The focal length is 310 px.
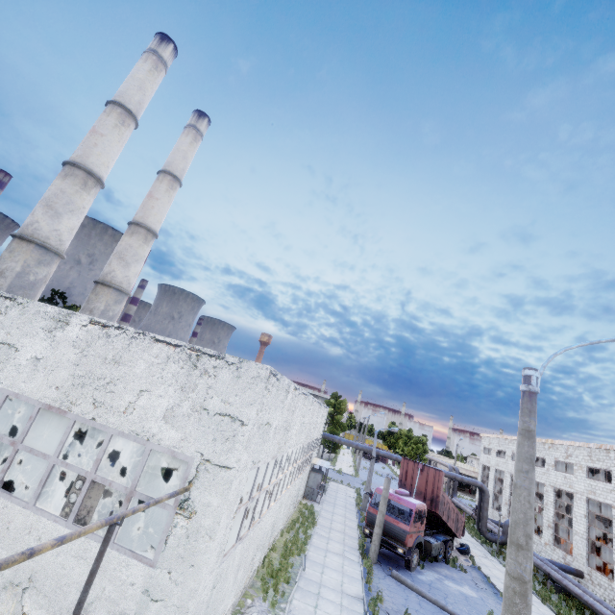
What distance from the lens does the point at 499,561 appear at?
83.6 feet

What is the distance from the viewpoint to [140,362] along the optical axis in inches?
362

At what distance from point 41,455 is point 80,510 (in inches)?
78.2

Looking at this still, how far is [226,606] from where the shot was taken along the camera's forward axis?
9.77m

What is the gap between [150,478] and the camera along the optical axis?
15.6m

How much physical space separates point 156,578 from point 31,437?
1147 centimetres

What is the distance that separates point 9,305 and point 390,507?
75.7 ft

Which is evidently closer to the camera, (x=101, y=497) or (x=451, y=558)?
(x=101, y=497)

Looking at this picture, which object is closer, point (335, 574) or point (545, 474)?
point (335, 574)

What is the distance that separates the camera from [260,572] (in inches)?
539

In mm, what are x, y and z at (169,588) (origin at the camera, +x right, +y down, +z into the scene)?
(-3204, 6531, 7145)

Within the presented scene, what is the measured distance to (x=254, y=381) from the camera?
337 inches

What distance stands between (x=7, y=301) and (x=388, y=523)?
21.9 meters

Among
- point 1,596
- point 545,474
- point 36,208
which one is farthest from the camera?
point 545,474

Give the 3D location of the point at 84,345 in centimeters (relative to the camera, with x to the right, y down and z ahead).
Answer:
(-700, 119, 964)

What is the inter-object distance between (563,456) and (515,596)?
35.8 metres

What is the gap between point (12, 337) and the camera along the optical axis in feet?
33.1

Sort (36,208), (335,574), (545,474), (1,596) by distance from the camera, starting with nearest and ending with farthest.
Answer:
(1,596) → (335,574) → (36,208) → (545,474)

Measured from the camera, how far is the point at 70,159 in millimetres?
21844

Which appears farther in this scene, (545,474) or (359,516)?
(545,474)

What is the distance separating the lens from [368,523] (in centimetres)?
1959

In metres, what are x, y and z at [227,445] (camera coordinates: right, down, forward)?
(-2.11, 3.62, 8.07)

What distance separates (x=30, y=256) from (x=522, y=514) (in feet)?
86.8
